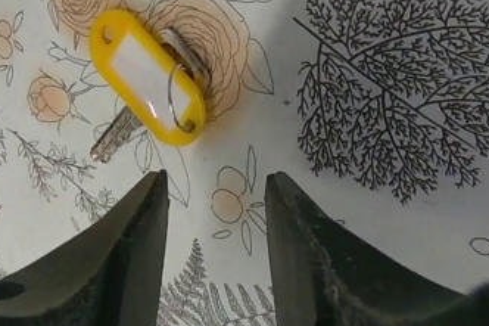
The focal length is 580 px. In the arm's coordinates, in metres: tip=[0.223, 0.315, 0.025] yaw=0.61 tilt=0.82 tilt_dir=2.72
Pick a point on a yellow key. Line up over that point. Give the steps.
Yellow key: pixel (153, 84)
Where the gripper would land: (246, 168)
Gap right in the image ≈ -0.027 m
Gap up in the image ≈ 0.023 m
Image right, in the arm's axes = (cos(yaw), sin(yaw)) = (cos(0.61), sin(0.61)) = (0.820, 0.573)
Image up, in the arm's axes = (-sin(yaw), cos(yaw)) = (-0.573, 0.820)
Move = gap right * image right + gap up * image up = -0.027 * (0.820, 0.573) + 0.023 * (-0.573, 0.820) = (-0.035, 0.003) m
New position = tip + move = (0.223, 0.315) + (-0.035, 0.003) = (0.188, 0.318) m
Length of the move = sqrt((-0.035)^2 + 0.003^2) = 0.035 m
Already lined up (within 0.02 m)? 0.035 >= 0.02, so no
